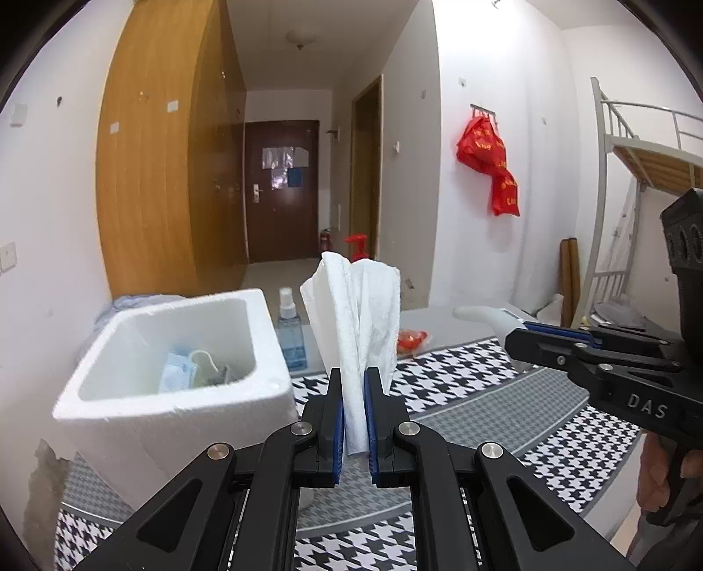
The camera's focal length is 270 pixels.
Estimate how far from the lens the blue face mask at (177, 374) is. 0.23 m
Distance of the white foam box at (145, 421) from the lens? 0.11 m
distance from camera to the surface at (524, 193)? 1.43 m
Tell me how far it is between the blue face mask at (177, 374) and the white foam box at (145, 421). 0.14 m
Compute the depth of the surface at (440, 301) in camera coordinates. 1.57 m
